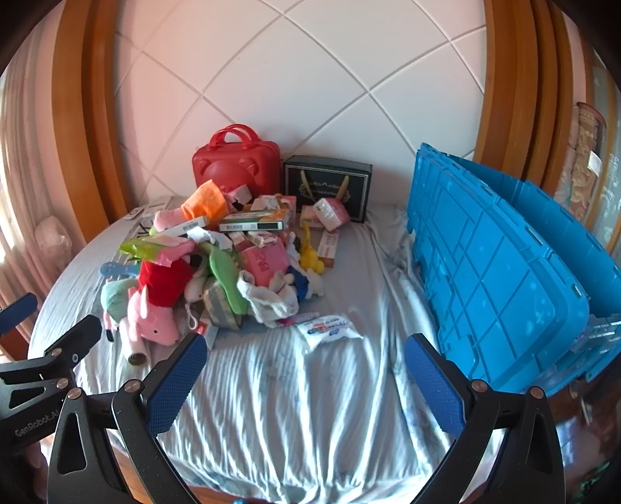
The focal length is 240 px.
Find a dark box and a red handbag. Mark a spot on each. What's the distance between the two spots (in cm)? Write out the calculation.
Dark box: pixel (324, 174), depth: about 77.7 cm
Red handbag: pixel (251, 161), depth: about 72.0 cm
Offset across the image: about 24.4 cm
Depth offset = 77.7 - 72.0 = 5.7 cm
Distance = sqrt(offset across the image^2 + depth offset^2) = sqrt(24.4^2 + 5.7^2) = 25.1 cm
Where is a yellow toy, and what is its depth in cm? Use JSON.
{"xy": [309, 259], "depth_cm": 61.4}
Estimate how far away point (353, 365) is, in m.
0.417
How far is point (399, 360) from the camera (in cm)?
41.7
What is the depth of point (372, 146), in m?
0.842
